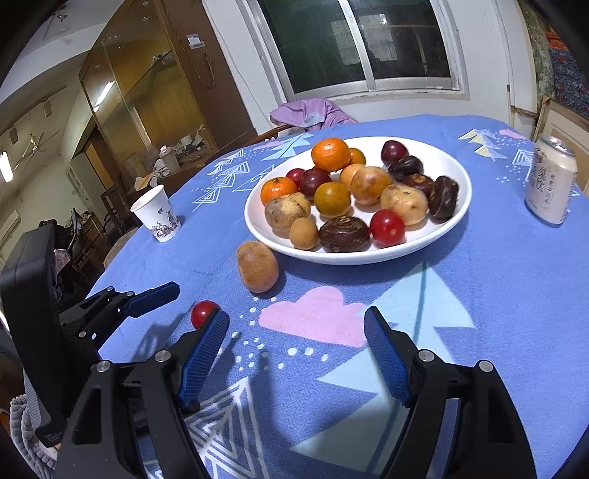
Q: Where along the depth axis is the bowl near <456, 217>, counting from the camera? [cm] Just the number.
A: 14.2
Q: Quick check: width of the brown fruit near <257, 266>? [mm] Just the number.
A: 32
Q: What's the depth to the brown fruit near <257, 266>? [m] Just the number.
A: 0.177
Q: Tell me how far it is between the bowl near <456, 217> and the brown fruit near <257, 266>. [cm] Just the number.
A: 16.2
